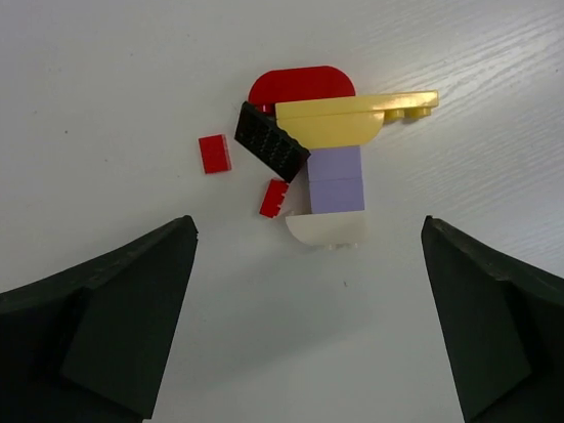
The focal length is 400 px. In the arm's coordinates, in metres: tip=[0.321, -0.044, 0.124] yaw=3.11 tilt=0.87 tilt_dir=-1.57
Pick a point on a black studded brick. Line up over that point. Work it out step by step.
Black studded brick: at (270, 141)
Spot straight below the gripper: (319, 208)
Offset right in the picture: about -0.029 m
Offset up in the picture: about 0.040 m
Picture right, in the arm's axes = (cos(yaw), sin(yaw)) = (cos(3.11), sin(3.11)) = (-1.000, 0.032)
Picture up, in the arm's axes = (-sin(yaw), cos(yaw)) = (-0.032, -1.000)
Move = offset right * picture right + offset up * picture up = -0.029 * (-1.000, 0.032) + 0.040 * (-0.032, -1.000) = (0.028, -0.041) m
New position = tip + move = (0.321, -0.044) + (0.028, -0.041) = (0.349, -0.085) m
Length of the move = sqrt(0.028^2 + (-0.041)^2) = 0.050 m
Lined up already (within 0.02 m)? 0.050 >= 0.02, so no
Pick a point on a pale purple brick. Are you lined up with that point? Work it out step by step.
Pale purple brick: at (338, 184)
Spot straight below the gripper: (319, 208)
Offset right in the picture: about 0.012 m
Offset up in the picture: about 0.014 m
Picture right, in the arm's axes = (cos(yaw), sin(yaw)) = (cos(3.11), sin(3.11)) = (-1.000, 0.032)
Picture up, in the arm's axes = (-sin(yaw), cos(yaw)) = (-0.032, -1.000)
Move = offset right * picture right + offset up * picture up = 0.012 * (-1.000, 0.032) + 0.014 * (-0.032, -1.000) = (-0.012, -0.014) m
New position = tip + move = (0.321, -0.044) + (-0.012, -0.014) = (0.309, -0.058) m
Length of the move = sqrt((-0.012)^2 + (-0.014)^2) = 0.018 m
Lined up (within 0.02 m)? 0.018 < 0.02, so yes
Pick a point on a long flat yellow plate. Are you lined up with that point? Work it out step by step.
Long flat yellow plate: at (352, 116)
Spot straight below the gripper: (319, 208)
Offset right in the picture: about 0.020 m
Offset up in the picture: about 0.054 m
Picture right, in the arm's axes = (cos(yaw), sin(yaw)) = (cos(3.11), sin(3.11)) = (-1.000, 0.032)
Picture up, in the arm's axes = (-sin(yaw), cos(yaw)) = (-0.032, -1.000)
Move = offset right * picture right + offset up * picture up = 0.020 * (-1.000, 0.032) + 0.054 * (-0.032, -1.000) = (-0.022, -0.053) m
New position = tip + move = (0.321, -0.044) + (-0.022, -0.053) = (0.299, -0.097) m
Length of the move = sqrt((-0.022)^2 + (-0.053)^2) = 0.057 m
Lined up (within 0.02 m)? 0.057 >= 0.02, so no
